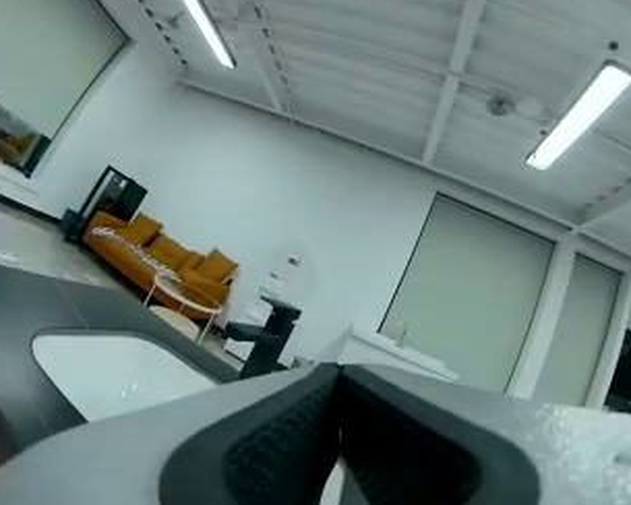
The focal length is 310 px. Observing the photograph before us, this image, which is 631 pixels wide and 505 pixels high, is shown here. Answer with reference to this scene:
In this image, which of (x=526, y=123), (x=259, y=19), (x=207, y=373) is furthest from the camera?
(x=259, y=19)

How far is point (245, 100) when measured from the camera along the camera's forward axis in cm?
391.5

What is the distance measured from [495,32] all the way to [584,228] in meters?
2.515

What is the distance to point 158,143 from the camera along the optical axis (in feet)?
13.742

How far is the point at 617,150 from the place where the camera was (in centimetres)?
184.4

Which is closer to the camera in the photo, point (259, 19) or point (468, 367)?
point (259, 19)

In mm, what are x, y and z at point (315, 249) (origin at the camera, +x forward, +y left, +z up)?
(3573, 2, 34)

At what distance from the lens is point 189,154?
13.374 ft

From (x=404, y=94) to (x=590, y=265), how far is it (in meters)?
3.084

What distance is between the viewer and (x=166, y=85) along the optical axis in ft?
13.709

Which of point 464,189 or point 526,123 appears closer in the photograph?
point 526,123

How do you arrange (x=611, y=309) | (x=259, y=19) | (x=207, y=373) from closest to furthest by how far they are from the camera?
(x=207, y=373)
(x=259, y=19)
(x=611, y=309)

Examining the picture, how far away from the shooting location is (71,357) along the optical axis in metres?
0.390

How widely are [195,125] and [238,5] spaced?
2.220m

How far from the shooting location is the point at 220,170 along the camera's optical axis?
395.6 cm

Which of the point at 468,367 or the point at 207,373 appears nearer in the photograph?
the point at 207,373

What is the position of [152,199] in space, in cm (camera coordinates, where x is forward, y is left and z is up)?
(404.2, 226.9, 69.0)

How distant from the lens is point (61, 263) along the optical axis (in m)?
2.707

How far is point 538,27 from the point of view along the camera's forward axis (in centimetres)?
137.0

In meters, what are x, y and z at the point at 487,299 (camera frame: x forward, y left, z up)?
(3.240, -1.925, -0.563)

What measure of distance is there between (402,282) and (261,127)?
2723 mm

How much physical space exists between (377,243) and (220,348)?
203.2 centimetres

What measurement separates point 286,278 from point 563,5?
10.511ft
